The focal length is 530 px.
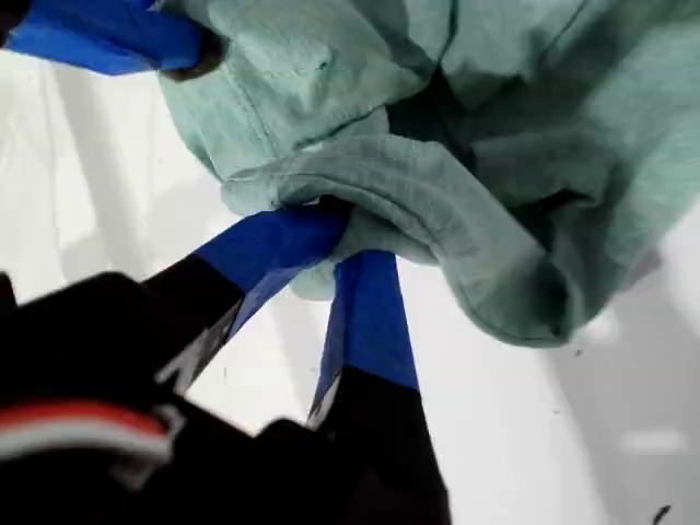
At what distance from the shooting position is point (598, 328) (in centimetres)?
21.2
